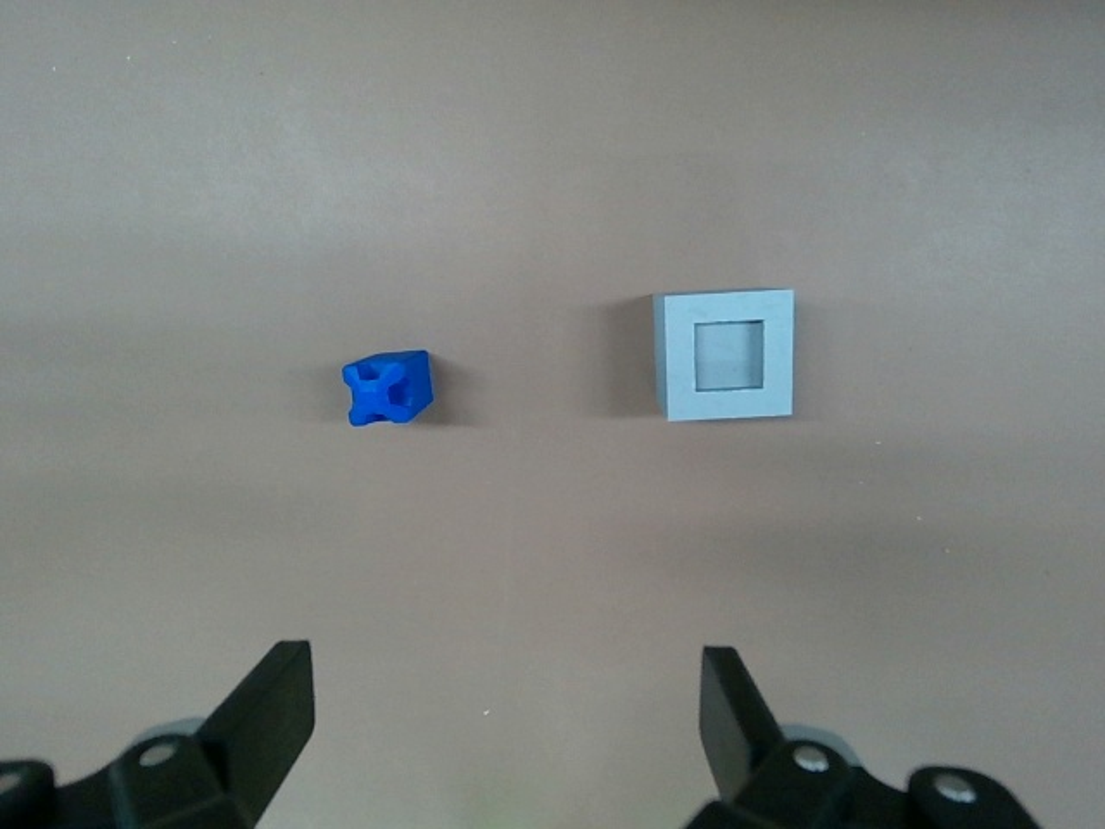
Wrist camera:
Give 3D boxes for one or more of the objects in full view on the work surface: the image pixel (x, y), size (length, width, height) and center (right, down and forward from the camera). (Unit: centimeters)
1. blue plastic block: [396, 387], [4.7, 4.6, 9.0], [-12.4, -2.4, 51.8] cm

